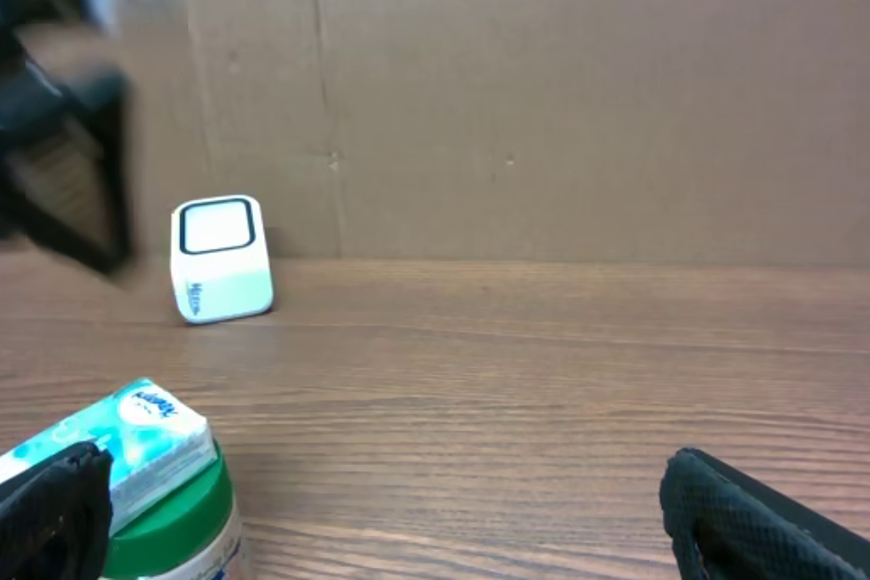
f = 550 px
Estimate the left/right move needed to align the gripper with the container near (180,543). Measure in inches.

left by 3.5

How far does the hand have to reach forward to get level with the container near (180,543)? Measure in inches. Just the number.

3.3

